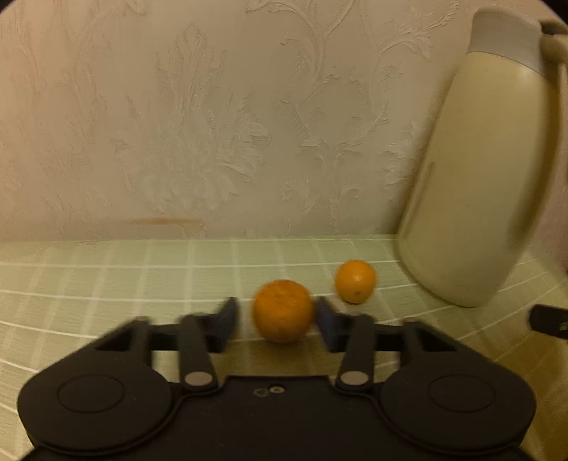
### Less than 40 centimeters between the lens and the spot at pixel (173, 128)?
yes

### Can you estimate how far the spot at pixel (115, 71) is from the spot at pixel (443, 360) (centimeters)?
25.2 centimeters

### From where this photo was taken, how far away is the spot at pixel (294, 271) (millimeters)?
195 millimeters

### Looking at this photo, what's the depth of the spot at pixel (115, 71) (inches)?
5.6 inches

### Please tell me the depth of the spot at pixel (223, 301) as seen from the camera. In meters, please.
0.165 meters

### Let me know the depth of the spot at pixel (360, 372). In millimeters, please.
64 millimeters

